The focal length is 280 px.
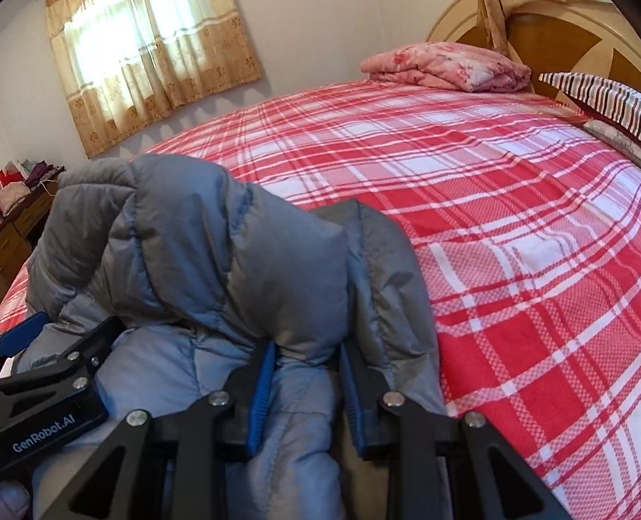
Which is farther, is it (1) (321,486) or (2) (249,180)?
(2) (249,180)

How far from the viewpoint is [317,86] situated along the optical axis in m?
1.800

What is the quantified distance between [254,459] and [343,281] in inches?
2.72

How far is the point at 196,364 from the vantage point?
4.01 inches

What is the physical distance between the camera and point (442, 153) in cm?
30.3

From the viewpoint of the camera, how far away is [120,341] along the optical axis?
4.20 inches

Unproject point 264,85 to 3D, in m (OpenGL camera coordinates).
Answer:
(-0.389, 1.299, -1.720)

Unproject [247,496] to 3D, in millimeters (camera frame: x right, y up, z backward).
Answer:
(-20, -67, -55)

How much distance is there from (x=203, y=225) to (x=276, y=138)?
1.413 feet

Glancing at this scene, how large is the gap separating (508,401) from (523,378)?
0.052ft

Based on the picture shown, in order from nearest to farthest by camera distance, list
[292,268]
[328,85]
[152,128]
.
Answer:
1. [292,268]
2. [328,85]
3. [152,128]

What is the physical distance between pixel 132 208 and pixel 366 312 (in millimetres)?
106

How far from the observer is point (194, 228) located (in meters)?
0.099

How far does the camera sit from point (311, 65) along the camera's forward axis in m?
1.688

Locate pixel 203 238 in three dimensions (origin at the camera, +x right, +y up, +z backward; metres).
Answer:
(-0.046, 0.009, -0.101)

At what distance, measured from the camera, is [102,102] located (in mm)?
1325

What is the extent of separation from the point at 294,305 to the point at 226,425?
0.049m

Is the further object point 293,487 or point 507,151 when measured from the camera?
point 507,151

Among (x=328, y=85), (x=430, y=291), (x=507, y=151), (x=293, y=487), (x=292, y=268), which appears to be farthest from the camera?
(x=328, y=85)

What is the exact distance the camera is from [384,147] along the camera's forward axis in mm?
340

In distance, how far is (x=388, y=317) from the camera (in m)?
0.104

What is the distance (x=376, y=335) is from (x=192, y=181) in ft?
0.316

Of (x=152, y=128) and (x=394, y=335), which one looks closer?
(x=394, y=335)
